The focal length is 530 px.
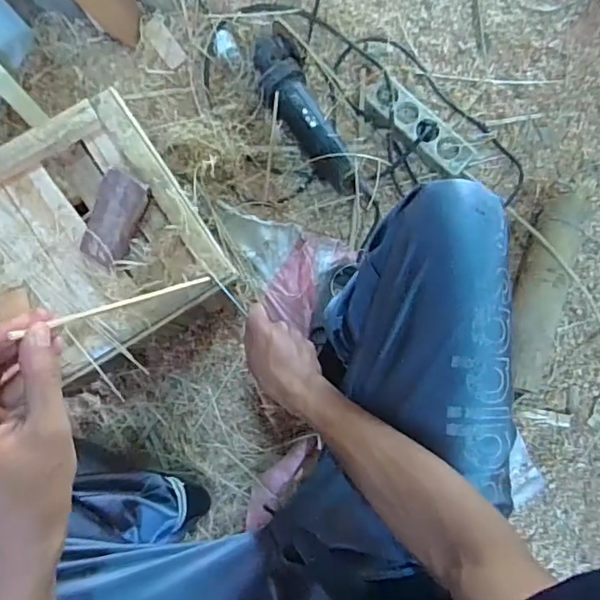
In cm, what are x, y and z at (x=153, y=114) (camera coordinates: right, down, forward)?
(-23.4, -29.5, 90.9)

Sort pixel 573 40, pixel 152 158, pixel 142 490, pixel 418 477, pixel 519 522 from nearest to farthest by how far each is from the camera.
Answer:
1. pixel 418 477
2. pixel 152 158
3. pixel 142 490
4. pixel 519 522
5. pixel 573 40

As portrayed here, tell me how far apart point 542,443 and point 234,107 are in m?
0.746

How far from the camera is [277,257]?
90.2cm

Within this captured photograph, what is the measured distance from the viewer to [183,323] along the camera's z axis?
889 millimetres

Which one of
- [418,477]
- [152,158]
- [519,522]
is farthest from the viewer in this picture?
[519,522]

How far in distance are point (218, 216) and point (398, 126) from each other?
0.331 metres

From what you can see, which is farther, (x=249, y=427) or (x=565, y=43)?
(x=565, y=43)

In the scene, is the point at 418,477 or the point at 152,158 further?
the point at 152,158

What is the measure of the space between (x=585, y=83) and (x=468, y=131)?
0.723 ft

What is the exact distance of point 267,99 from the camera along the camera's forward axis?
0.887 metres

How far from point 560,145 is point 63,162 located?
789 mm

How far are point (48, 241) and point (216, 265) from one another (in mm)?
194

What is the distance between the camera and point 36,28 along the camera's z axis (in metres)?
0.913

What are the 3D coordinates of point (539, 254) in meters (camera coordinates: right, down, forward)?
(0.383, -0.071, 0.841)

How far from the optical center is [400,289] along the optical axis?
1.595 feet

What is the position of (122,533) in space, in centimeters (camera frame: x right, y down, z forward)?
(-21.0, 28.0, 62.9)

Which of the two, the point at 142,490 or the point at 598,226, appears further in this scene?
the point at 598,226

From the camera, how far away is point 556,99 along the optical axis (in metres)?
0.937

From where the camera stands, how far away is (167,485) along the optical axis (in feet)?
2.377

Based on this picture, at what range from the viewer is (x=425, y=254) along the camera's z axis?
46.7 cm

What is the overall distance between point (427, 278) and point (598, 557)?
2.321 ft

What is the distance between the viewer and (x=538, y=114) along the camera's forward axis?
3.071ft
